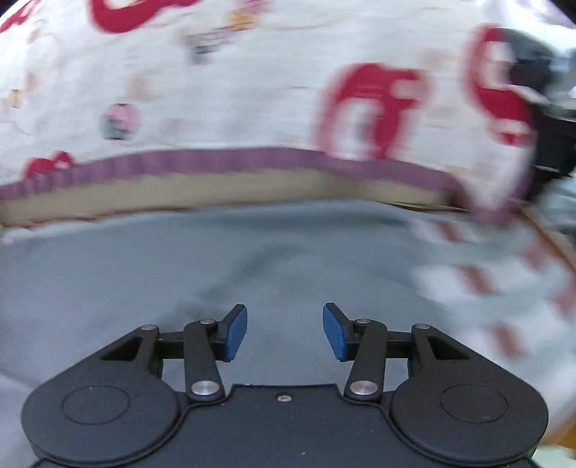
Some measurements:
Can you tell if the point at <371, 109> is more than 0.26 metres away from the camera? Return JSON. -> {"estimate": true}
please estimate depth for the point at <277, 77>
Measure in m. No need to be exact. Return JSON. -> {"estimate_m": 0.34}
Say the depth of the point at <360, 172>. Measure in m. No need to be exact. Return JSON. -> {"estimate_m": 0.46}
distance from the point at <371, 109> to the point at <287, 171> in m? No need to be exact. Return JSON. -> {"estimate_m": 0.18}
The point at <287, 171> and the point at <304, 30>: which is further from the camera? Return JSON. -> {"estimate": "point at <287, 171>"}
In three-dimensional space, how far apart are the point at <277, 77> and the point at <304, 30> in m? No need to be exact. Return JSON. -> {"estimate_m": 0.09}
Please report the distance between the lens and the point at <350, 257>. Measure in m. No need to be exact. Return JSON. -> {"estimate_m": 0.41}
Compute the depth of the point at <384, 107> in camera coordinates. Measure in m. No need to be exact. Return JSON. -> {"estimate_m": 0.37}
